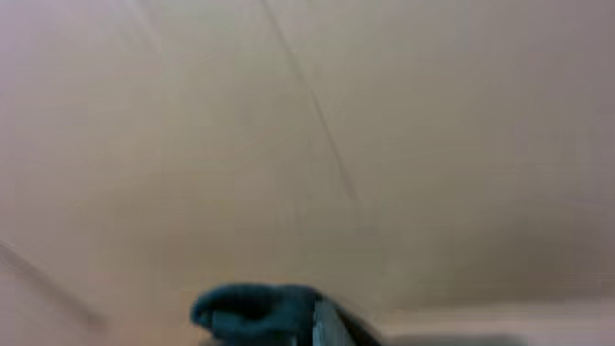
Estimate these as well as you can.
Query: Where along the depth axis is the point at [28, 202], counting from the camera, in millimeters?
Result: 706mm
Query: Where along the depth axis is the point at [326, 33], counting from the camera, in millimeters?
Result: 374mm
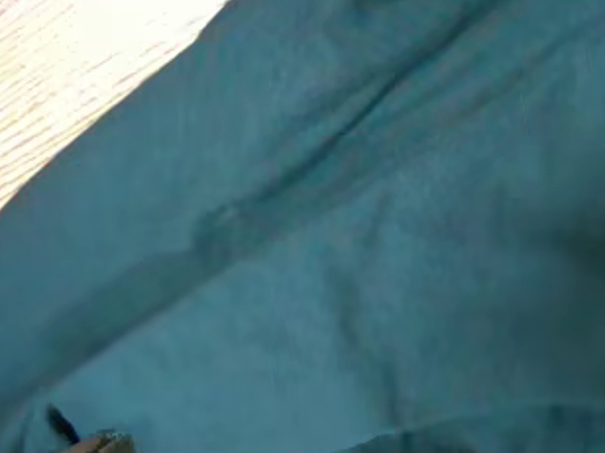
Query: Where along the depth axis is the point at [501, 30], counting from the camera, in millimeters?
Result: 220mm
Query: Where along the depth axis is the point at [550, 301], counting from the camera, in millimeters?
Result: 222mm
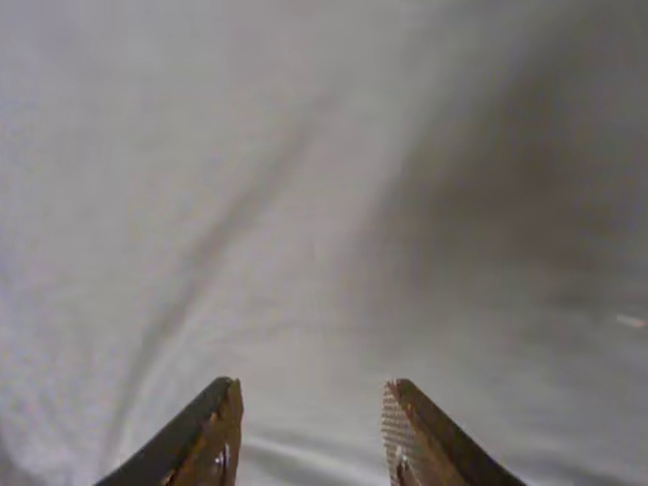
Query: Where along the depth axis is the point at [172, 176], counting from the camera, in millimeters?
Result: 220mm
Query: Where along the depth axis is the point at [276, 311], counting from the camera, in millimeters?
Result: 232mm
